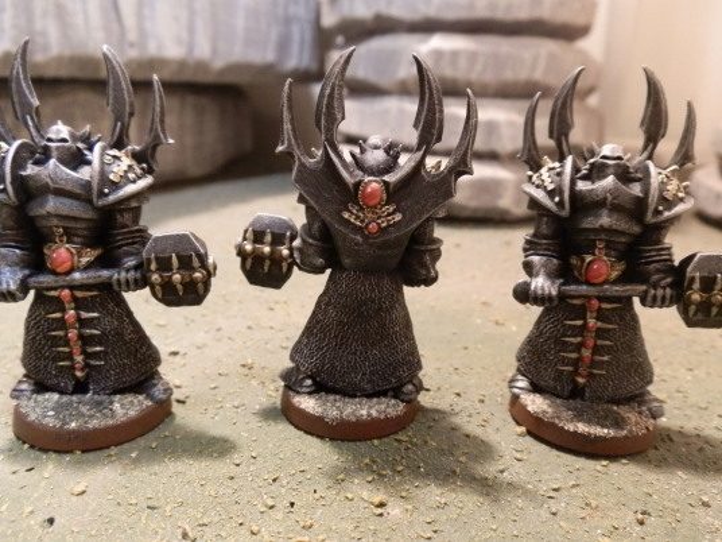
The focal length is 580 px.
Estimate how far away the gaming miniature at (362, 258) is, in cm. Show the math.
Edge pixels: (414, 54), (328, 438)
Physical span ≈ 6.8 cm
Apparent span = sqrt((414 - 328)^2 + (438 - 54)^2) = 394 px
Distance = focal length * physical span / apparent span = 580 * 6.8 / 394 = 10.0 cm
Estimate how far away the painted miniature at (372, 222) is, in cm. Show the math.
Edge pixels: (414, 54), (328, 438)
Physical span ≈ 6.8 cm
Apparent span = sqrt((414 - 328)^2 + (438 - 54)^2) = 394 px
Distance = focal length * physical span / apparent span = 580 * 6.8 / 394 = 10.0 cm
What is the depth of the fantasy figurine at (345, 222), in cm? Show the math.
Edge pixels: (414, 54), (328, 438)
Physical span ≈ 6.8 cm
Apparent span = sqrt((414 - 328)^2 + (438 - 54)^2) = 394 px
Distance = focal length * physical span / apparent span = 580 * 6.8 / 394 = 10.0 cm
